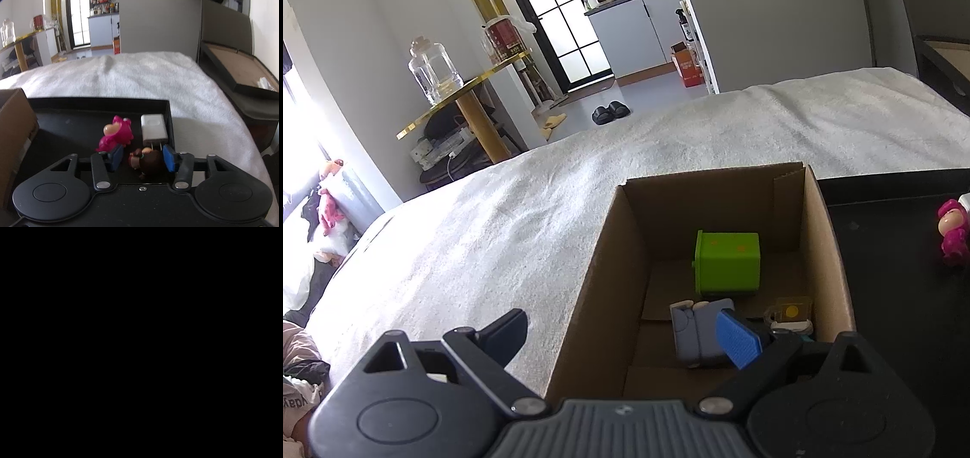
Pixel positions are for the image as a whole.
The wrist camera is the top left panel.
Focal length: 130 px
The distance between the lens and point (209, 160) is 3.0in.
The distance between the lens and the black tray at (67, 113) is 9.1in.
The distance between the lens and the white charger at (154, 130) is 7.0in.
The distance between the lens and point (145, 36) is 47.4in.
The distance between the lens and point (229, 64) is 15.8in.
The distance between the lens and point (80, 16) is 83.0in.
